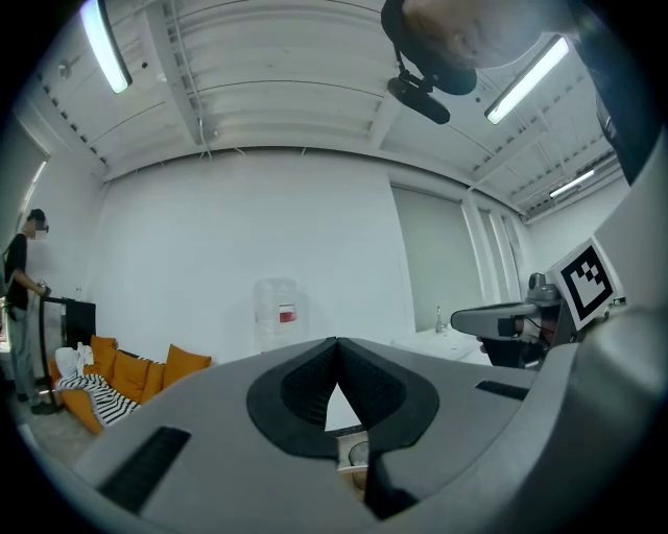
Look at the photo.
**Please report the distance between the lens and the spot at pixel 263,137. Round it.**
Somewhere near 132 centimetres.

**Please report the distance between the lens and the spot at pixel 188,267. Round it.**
Somewhere near 102 centimetres.

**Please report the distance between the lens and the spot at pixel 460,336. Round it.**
Somewhere near 119 centimetres.

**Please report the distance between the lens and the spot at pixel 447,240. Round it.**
Somewhere near 190 centimetres.

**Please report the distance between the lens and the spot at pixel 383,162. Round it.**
Somewhere near 174 centimetres.

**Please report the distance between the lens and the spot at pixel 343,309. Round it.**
Somewhere near 121 centimetres.

